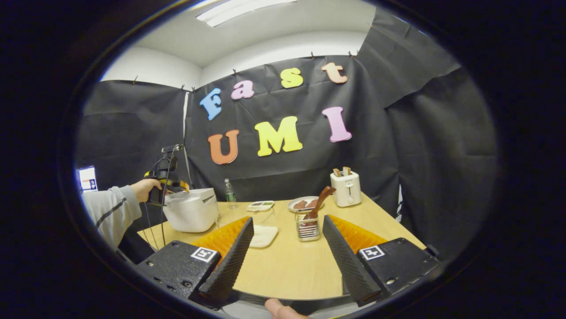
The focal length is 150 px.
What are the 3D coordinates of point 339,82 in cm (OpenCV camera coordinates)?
(45.4, -76.5, 94.3)

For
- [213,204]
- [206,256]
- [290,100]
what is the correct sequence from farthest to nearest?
1. [290,100]
2. [213,204]
3. [206,256]

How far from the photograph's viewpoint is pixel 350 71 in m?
0.90

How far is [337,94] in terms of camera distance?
95.8 cm

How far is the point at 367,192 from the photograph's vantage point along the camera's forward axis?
0.92 meters

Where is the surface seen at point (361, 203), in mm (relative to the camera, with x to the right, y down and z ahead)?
(372, 226, 593)

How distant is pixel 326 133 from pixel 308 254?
880 millimetres

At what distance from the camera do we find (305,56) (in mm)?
1017

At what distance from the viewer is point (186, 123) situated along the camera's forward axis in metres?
1.08

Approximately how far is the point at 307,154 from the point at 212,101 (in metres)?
1.05

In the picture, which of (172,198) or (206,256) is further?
(172,198)

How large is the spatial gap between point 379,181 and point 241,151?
3.688 feet

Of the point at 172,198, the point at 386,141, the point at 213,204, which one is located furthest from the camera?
the point at 386,141

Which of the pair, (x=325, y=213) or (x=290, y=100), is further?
(x=290, y=100)

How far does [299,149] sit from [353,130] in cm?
43.6

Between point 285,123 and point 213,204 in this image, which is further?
point 285,123

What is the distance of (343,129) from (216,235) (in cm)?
103.0

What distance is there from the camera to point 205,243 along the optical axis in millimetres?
83

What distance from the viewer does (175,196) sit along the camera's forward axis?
472 mm

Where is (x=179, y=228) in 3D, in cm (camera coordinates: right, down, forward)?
(-49.3, 34.6, 44.8)

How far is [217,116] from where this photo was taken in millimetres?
1107

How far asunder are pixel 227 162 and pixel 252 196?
0.38m

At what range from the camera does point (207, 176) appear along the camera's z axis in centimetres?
109.9
